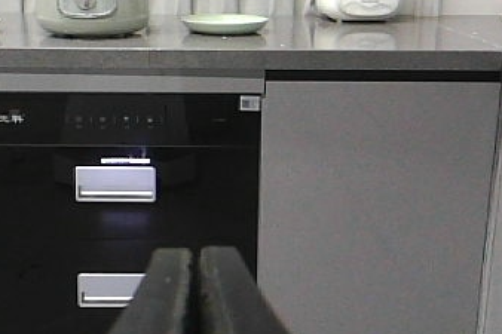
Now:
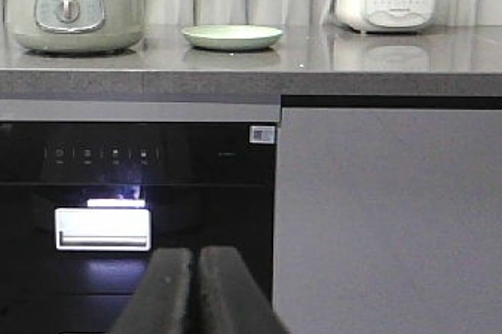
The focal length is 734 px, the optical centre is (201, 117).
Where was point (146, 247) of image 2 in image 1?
[152, 199]
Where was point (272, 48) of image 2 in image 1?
[259, 33]
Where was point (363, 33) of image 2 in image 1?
[339, 22]
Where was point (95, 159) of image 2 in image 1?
[109, 124]
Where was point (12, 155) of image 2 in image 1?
[39, 120]
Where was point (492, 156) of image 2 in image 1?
[441, 121]
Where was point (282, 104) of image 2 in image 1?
[266, 78]
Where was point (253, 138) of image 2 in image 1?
[241, 106]
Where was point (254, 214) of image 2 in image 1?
[243, 171]
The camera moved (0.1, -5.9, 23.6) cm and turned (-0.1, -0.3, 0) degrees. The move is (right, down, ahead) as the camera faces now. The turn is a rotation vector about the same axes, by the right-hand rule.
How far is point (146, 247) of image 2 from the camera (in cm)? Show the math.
Match in image 1: (152, 199)
Lens distortion: small
Corrected for the turn = (152, 199) rotated by (0.1, 0.3, 0) degrees = (156, 198)
Parallax in y = 198 - 247 = -49 px
Pixels from centre = 198 - 117 = 81 px
Depth = (focal length * move down - pixels from centre * move ahead) / parallax = (734 * (-5.9) - 81 * 23.6) / (-49) = (-4330.6 - 1911.6) / (-49) = -6242.2 / (-49) = 127.4 cm
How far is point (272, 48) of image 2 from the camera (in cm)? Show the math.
Match in image 1: (259, 33)
Lens distortion: small
Corrected for the turn = (259, 33) rotated by (0.1, 0.3, 0) degrees = (263, 32)
Parallax in y = 32 - 48 = -16 px
Pixels from centre = 32 - 117 = -85 px
Depth = (focal length * move down - pixels from centre * move ahead) / parallax = (734 * (-5.9) - (-85) * 23.6) / (-16) = (-4330.6 - (-2006)) / (-16) = -2324.6 / (-16) = 145.3 cm
